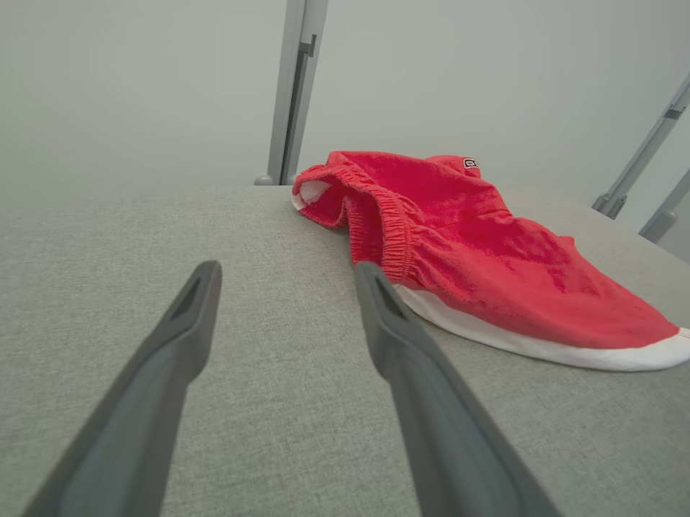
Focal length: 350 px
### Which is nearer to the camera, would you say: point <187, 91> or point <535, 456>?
Point <535, 456>.

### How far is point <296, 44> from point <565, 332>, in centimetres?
About 56.5 centimeters.

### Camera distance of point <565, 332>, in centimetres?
About 26.0 centimeters.

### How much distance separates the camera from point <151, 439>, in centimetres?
About 5.9 centimeters.

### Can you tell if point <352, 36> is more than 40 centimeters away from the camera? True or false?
True.

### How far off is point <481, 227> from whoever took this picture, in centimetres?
About 34.6 centimeters.

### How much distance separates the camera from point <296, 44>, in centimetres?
About 57.3 centimeters.

